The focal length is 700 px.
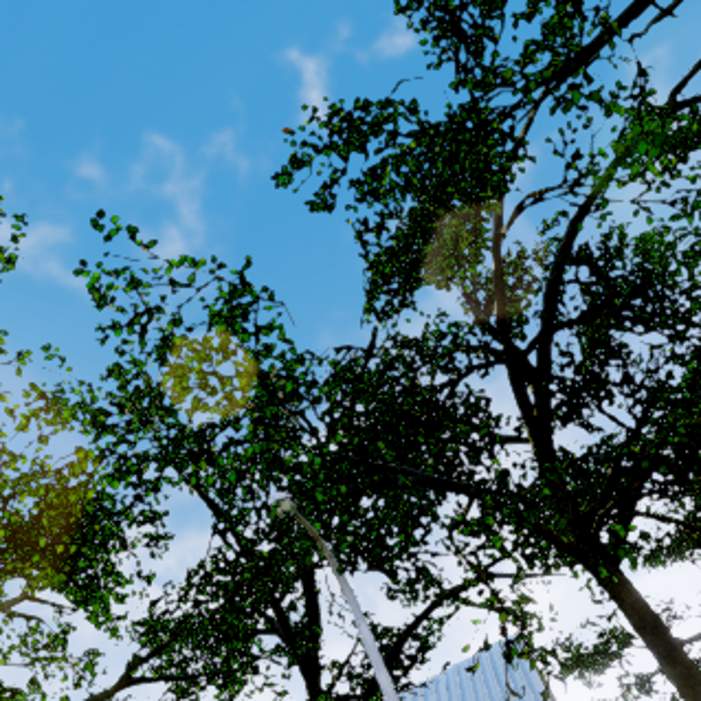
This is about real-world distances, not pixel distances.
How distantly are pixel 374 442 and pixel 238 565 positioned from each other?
3.57 metres

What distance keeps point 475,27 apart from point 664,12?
4.47 metres

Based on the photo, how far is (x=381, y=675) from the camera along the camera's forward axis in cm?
1145

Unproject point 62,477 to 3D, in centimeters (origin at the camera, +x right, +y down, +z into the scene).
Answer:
(-515, 223, 1242)

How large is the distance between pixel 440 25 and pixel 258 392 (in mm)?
6669

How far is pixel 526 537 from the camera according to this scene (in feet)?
56.1

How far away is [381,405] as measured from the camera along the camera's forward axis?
13117 millimetres

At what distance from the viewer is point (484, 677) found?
26.1 m

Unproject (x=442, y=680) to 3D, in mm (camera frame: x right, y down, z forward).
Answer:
(3478, 12636, 27748)

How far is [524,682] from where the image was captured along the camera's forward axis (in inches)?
945

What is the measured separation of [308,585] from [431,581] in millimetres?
3146

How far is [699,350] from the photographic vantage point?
43.3 ft

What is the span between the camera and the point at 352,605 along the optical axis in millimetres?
12153

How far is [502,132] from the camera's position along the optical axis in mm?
8668

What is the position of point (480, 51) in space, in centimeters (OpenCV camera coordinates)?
(200, -470, 1090)

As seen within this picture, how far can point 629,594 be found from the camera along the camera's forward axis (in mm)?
11302
